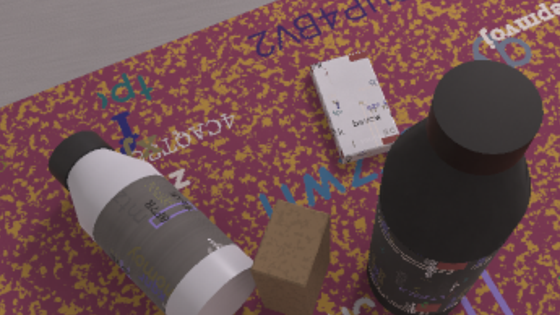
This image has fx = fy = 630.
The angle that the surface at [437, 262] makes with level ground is 90°.
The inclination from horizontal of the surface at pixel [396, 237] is 90°.
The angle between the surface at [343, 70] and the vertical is 90°.
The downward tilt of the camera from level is 62°.
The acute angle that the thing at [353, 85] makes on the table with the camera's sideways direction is 75°.
